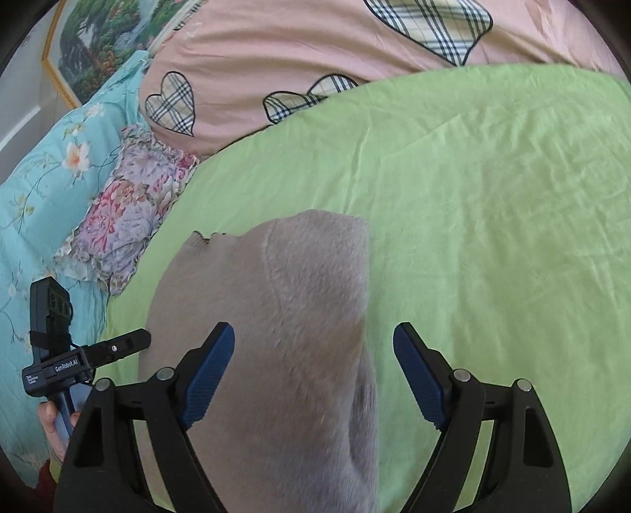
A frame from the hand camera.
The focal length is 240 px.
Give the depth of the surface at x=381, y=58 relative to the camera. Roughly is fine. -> Roughly 12in from the viewpoint.
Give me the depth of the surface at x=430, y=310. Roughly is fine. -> Maybe 6in.
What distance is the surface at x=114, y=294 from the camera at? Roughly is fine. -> Around 18in.
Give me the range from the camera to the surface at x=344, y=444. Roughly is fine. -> Somewhere near 4in.
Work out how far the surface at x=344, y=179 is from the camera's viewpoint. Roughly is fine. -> About 11in.
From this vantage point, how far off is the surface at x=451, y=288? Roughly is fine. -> Roughly 6in from the viewpoint.
